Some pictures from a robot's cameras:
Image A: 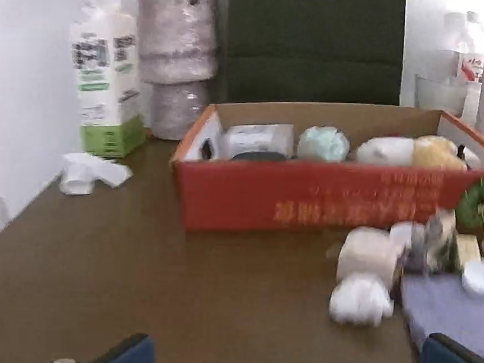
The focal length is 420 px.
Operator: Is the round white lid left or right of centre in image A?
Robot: right
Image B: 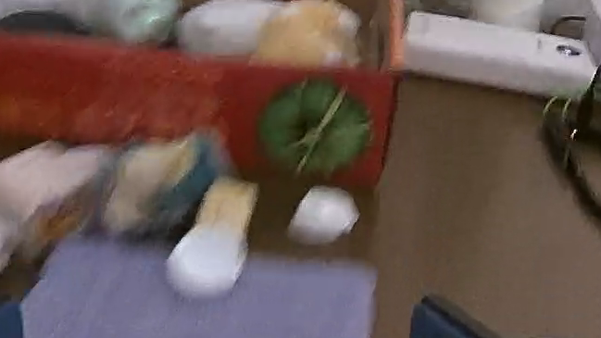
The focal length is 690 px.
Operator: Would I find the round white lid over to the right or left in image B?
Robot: left
